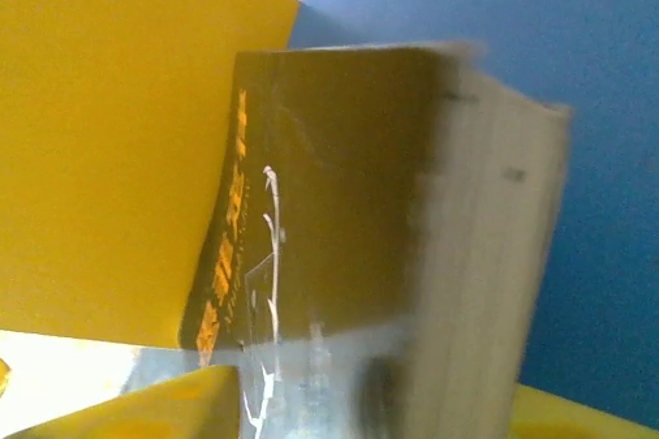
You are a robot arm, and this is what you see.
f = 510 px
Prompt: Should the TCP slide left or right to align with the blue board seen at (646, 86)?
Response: right

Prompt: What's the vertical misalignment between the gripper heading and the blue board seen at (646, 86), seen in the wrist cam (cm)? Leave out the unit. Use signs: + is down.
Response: -4.6

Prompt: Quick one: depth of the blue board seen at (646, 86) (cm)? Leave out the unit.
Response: 11.0

